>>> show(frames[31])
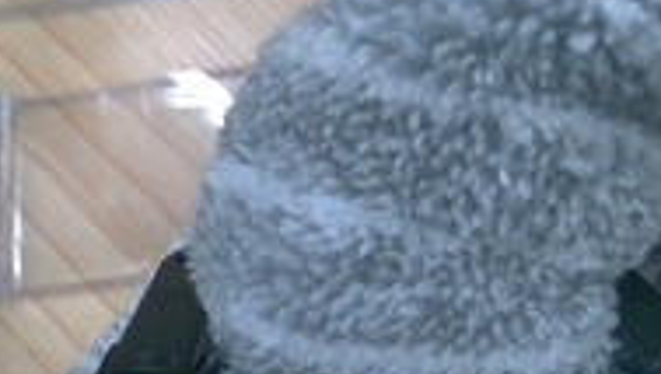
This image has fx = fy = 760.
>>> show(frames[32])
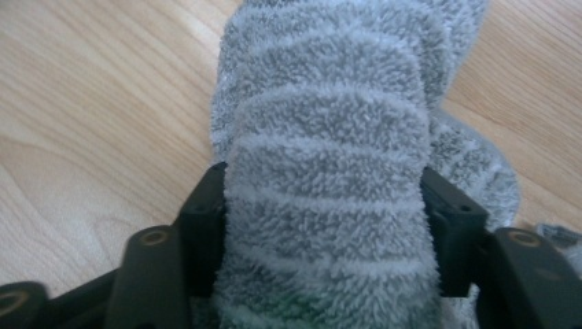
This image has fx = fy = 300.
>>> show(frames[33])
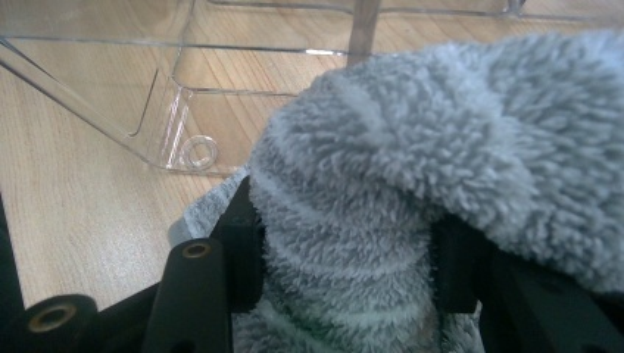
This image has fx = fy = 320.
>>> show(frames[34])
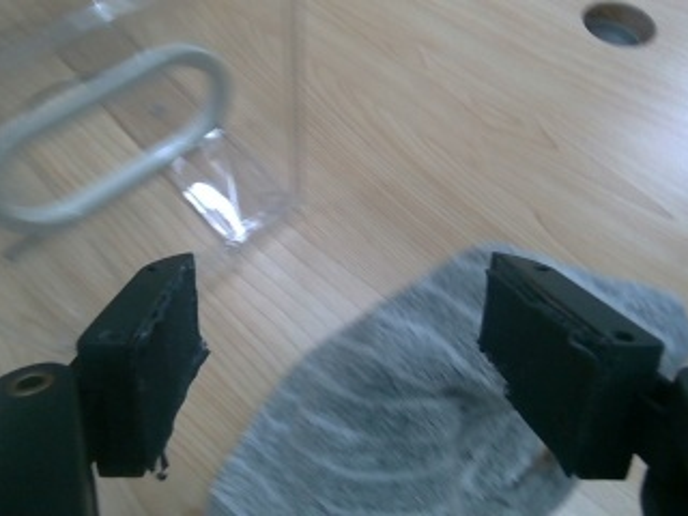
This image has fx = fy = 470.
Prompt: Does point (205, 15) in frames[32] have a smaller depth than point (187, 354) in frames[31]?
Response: No

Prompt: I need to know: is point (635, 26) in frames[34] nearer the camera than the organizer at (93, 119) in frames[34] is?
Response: No

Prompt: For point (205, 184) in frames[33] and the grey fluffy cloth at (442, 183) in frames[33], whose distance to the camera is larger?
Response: point (205, 184) in frames[33]

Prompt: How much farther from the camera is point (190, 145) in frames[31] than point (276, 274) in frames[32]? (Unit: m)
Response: 0.085

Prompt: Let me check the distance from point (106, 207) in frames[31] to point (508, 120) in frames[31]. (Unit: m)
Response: 0.100

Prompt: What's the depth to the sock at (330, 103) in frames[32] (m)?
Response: 0.073

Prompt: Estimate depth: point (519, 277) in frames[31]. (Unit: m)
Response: 0.071

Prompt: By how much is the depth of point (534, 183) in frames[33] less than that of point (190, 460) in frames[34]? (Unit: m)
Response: 0.141

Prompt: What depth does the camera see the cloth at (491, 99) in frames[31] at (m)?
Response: 0.069

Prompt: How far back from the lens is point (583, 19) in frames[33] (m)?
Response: 0.161

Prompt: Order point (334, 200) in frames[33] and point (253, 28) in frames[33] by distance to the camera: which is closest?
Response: point (334, 200) in frames[33]

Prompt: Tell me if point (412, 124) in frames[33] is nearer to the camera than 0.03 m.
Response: No

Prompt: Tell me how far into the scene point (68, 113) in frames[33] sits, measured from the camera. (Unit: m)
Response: 0.154

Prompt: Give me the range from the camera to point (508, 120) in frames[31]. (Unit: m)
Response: 0.069

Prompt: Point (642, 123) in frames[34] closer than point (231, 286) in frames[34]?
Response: No

